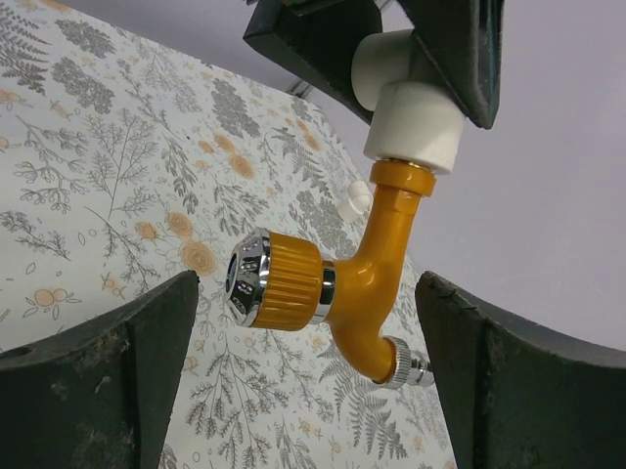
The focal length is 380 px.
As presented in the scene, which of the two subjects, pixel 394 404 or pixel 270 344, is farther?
pixel 394 404

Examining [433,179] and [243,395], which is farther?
[243,395]

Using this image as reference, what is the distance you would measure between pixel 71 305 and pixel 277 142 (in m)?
0.421

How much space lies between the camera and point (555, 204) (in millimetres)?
601

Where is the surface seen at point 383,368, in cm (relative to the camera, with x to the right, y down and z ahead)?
(3.2, 5.8, 16.7)

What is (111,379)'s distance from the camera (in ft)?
0.277

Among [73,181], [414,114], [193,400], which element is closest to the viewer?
[414,114]

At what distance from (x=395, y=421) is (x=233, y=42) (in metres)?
0.658

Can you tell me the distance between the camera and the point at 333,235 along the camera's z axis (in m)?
0.586

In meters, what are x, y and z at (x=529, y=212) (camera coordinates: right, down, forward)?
(0.357, -0.038, 0.622)

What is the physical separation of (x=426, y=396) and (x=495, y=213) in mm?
328

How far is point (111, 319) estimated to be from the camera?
0.098 metres

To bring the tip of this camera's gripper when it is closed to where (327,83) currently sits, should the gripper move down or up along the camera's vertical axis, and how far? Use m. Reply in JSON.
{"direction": "up", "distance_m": 0.084}

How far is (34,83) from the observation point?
0.357 meters

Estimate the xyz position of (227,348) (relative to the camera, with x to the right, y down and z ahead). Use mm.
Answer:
(-76, 102, 346)

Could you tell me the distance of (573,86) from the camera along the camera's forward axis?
57.8 centimetres

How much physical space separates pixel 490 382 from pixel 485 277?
2.083ft

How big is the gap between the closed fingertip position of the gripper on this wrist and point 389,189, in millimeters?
50

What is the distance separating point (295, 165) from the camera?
625 mm

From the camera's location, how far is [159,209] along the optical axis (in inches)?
14.98

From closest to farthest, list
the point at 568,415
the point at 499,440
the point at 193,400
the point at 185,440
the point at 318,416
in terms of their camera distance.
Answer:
the point at 568,415 → the point at 499,440 → the point at 185,440 → the point at 193,400 → the point at 318,416

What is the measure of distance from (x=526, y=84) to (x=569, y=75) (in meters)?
0.058

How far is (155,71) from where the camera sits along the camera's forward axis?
49.7 centimetres

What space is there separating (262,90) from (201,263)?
42.9cm

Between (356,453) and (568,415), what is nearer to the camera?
(568,415)

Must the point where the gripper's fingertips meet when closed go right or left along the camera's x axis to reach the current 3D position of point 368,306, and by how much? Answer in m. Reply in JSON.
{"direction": "right", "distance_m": 0.025}

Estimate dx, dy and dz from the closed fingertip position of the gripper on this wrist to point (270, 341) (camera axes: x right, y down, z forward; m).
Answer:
(-0.039, 0.089, 0.236)
